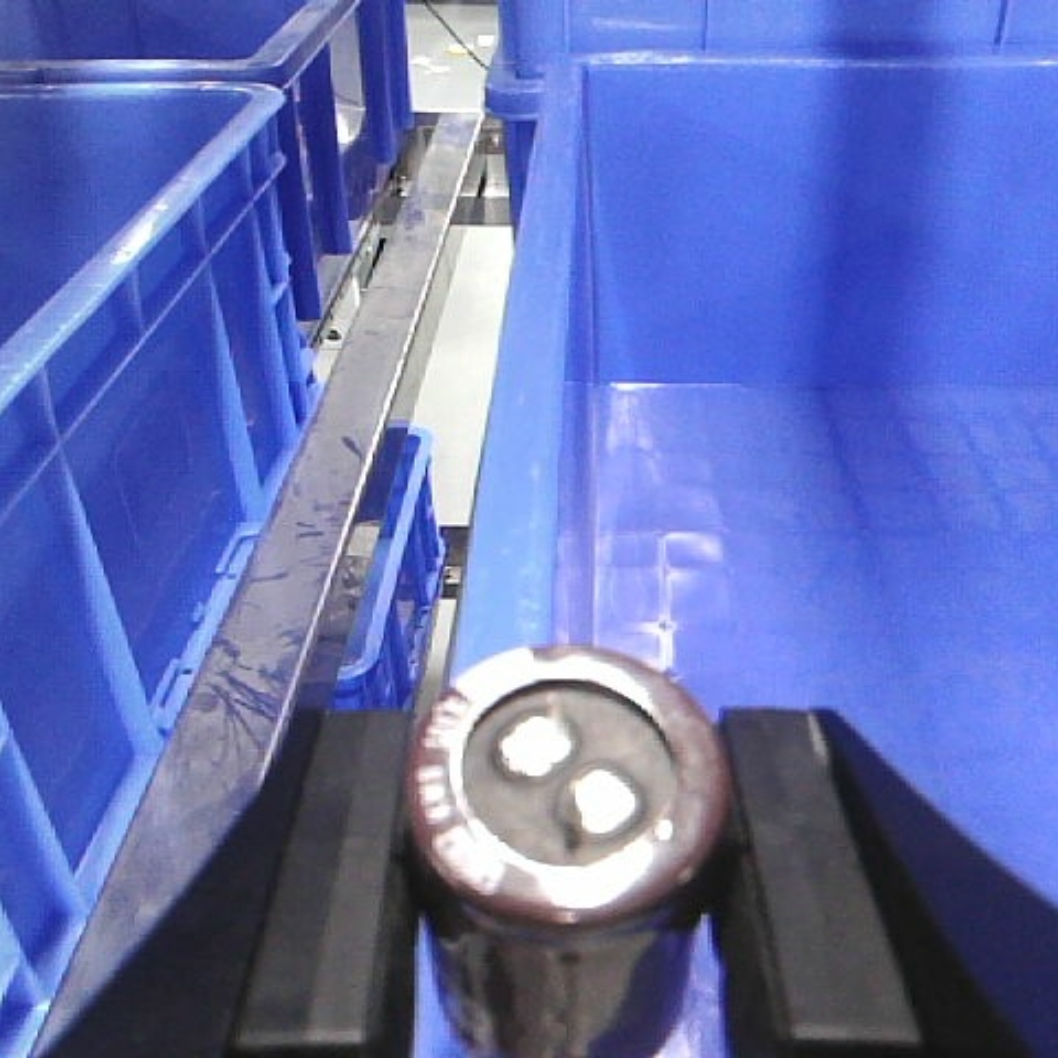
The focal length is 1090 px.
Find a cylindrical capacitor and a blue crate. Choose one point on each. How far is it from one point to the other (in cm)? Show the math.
Cylindrical capacitor: at (567, 772), depth ~ 9.8 cm
Blue crate: at (82, 336), depth ~ 31.8 cm
Offset in the image plane ~ 15.8 cm
Depth offset = 31.8 - 9.8 = 22.0 cm
Straight-line distance = sqrt(offset in the image plane**2 + depth offset**2) = sqrt(15.8**2 + 22.0**2) = 27.1 cm
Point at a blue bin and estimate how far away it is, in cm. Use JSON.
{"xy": [900, 452], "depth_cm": 52.2}
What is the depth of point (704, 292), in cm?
55.1
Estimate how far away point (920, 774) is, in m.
0.365
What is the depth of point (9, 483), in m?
0.280
